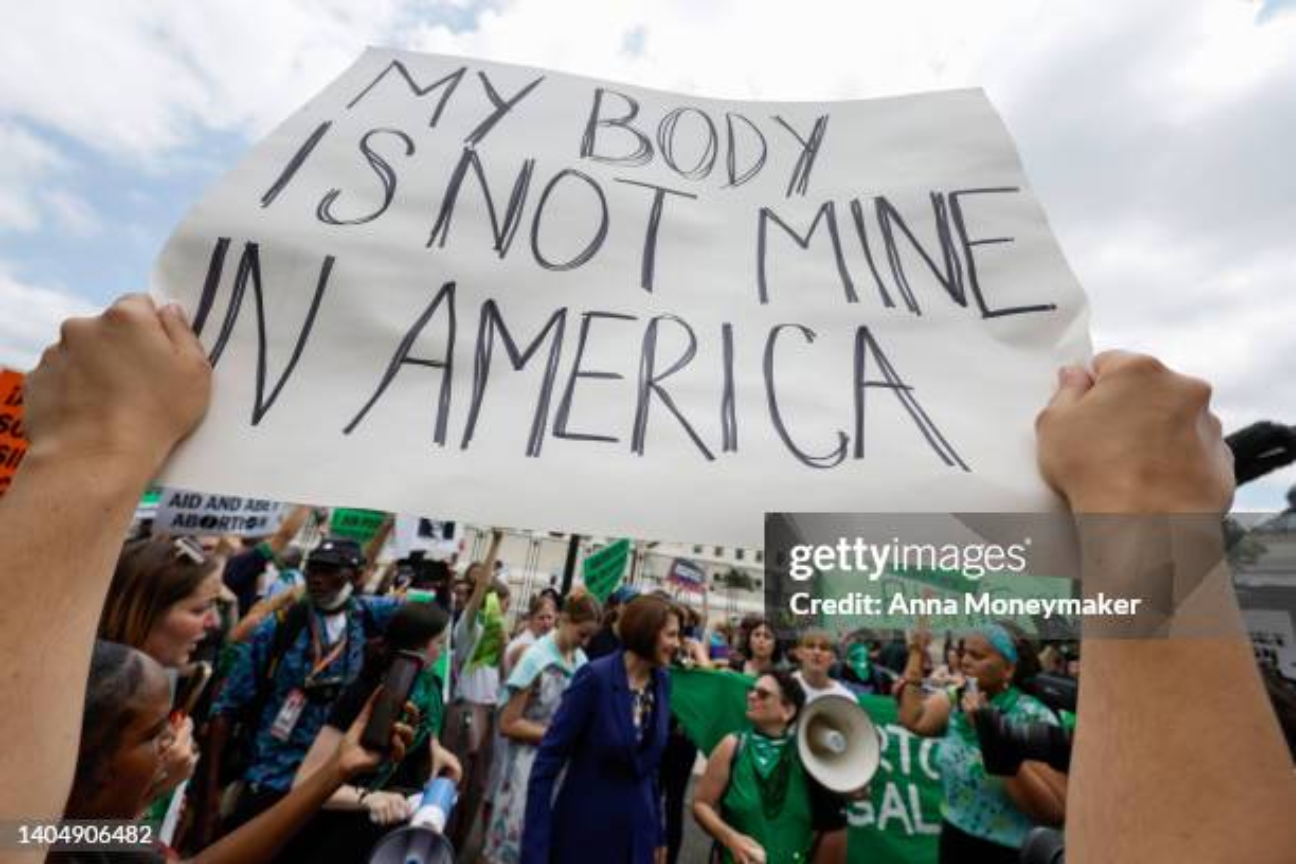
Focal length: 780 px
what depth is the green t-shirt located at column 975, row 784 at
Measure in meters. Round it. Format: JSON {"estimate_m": 2.7}
